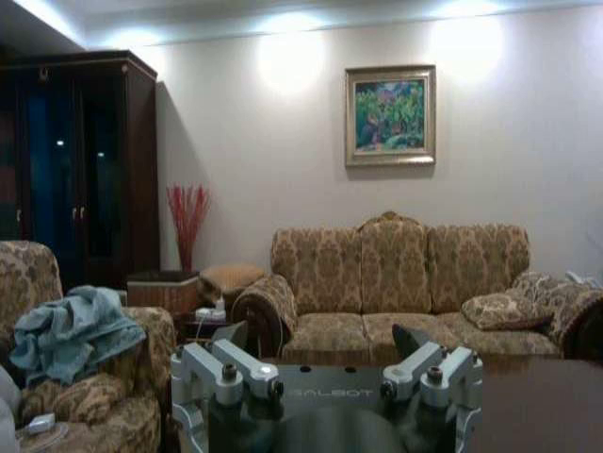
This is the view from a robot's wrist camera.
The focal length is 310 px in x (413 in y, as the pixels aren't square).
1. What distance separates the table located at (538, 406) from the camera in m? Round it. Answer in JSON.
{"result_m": 1.1}
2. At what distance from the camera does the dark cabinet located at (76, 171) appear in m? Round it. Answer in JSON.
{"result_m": 2.6}
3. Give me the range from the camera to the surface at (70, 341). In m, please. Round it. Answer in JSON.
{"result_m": 1.3}
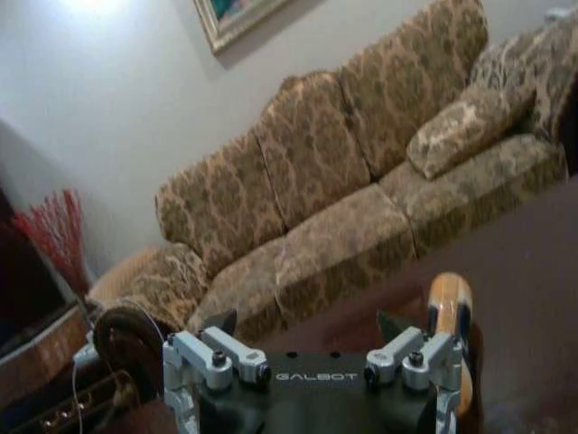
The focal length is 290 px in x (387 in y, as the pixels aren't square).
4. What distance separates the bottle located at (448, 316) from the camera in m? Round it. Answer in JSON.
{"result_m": 0.4}
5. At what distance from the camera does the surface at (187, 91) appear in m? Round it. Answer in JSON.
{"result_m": 2.0}
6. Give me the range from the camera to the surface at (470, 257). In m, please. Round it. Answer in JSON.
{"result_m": 0.6}
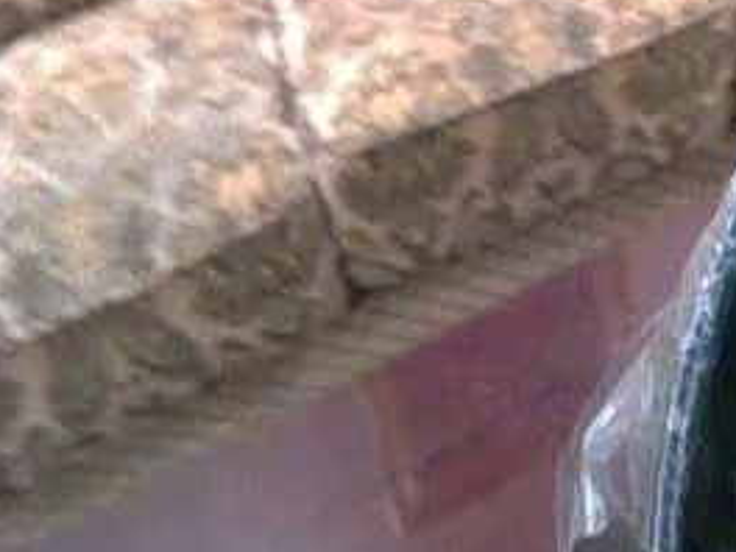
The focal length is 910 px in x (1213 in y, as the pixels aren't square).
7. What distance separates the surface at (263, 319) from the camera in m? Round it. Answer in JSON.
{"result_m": 1.2}
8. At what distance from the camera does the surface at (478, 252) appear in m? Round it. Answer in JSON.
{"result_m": 1.2}
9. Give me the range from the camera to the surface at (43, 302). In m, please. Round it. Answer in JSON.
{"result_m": 1.1}
